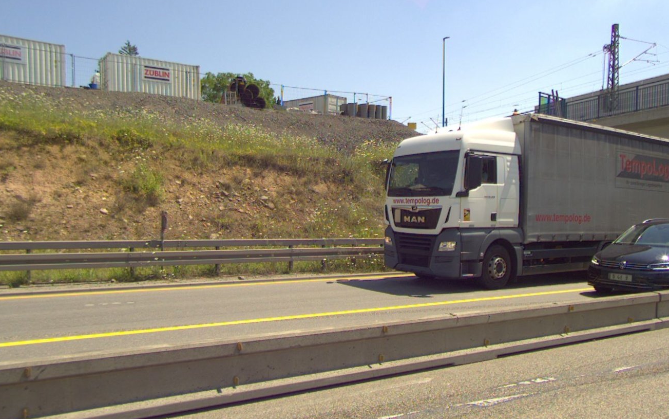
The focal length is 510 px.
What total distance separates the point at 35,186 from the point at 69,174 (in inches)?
49.4

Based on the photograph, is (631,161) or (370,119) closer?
(631,161)

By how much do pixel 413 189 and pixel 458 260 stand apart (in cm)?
201

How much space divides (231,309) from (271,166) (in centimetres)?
1273

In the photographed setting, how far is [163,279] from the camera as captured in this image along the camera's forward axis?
10.4 metres

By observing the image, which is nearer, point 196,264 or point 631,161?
point 196,264

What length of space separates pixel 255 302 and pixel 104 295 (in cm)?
269

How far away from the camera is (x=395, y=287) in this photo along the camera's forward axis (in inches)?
426

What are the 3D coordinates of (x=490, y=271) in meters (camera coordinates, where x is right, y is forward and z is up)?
(3.51, 11.58, -1.35)

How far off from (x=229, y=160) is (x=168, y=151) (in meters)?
2.30

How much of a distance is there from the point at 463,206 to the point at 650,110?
65.3 ft

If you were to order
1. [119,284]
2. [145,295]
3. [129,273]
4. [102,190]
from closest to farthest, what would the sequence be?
[145,295]
[119,284]
[129,273]
[102,190]

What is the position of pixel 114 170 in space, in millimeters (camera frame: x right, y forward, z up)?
(-7409, 16699, 1265)

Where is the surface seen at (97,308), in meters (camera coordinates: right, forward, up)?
(-3.75, 7.76, -1.50)

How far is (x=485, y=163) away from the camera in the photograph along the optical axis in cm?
1095

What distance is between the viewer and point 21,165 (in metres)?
15.4

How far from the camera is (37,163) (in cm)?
1577

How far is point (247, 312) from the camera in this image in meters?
7.79

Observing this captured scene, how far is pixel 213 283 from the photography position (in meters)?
10.6

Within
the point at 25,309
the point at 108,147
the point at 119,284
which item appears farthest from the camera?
the point at 108,147

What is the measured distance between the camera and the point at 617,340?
6564 millimetres

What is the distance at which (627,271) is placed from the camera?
425 inches
